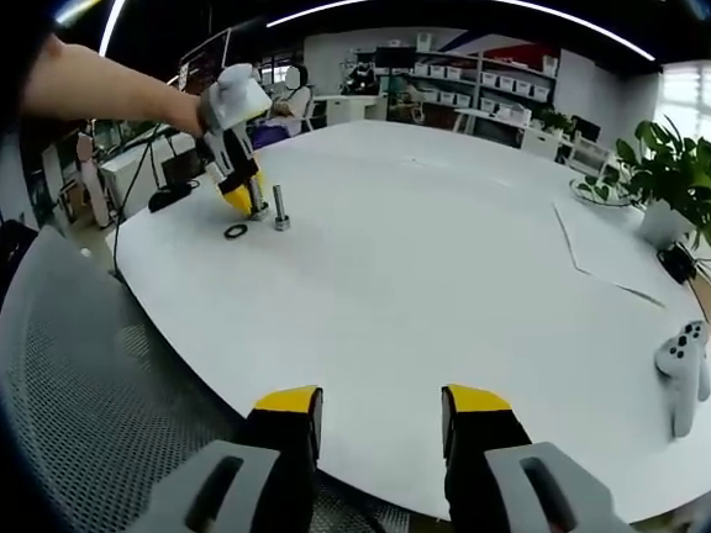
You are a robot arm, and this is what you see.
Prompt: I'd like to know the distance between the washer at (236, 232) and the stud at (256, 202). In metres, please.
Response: 0.052

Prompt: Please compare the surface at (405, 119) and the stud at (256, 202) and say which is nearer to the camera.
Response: stud at (256, 202)

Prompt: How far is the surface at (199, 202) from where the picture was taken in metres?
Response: 0.435

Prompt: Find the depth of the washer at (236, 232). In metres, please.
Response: 0.337

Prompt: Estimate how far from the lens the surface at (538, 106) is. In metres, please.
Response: 3.236

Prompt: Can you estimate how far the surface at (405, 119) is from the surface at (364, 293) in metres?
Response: 4.572

